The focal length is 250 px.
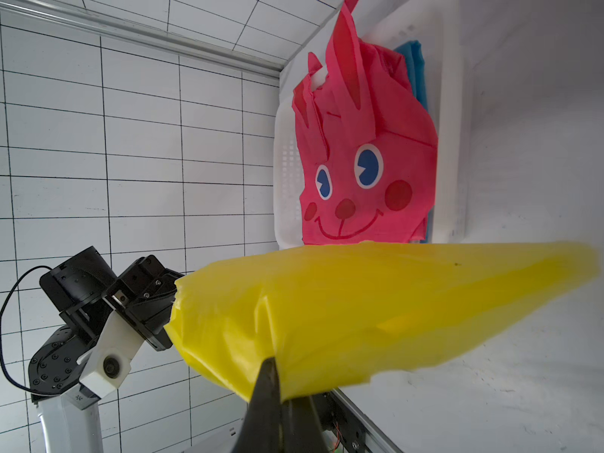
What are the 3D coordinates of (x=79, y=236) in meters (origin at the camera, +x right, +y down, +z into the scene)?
(-0.503, 0.021, 0.535)

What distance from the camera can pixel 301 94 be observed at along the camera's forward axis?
1.399 feet

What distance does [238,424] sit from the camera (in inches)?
30.08

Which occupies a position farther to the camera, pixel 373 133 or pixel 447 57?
pixel 373 133

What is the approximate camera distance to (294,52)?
0.687m

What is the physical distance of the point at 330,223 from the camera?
420 millimetres

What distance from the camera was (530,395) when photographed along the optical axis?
0.271 m

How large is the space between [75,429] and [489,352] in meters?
0.487

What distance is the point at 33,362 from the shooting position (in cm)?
27.1

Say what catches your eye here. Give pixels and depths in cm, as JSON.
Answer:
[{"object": "pink bunny-face raincoat", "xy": [362, 157], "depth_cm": 35.5}]

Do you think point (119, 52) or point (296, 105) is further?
point (119, 52)

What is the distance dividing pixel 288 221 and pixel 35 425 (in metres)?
0.695

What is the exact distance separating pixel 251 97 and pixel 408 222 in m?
0.619

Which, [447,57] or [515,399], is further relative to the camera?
[515,399]

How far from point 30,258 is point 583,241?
0.857m

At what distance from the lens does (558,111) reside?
0.818 feet

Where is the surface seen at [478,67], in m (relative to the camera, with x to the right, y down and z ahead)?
(0.198, -0.167, 0.304)

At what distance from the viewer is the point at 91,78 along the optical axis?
534mm
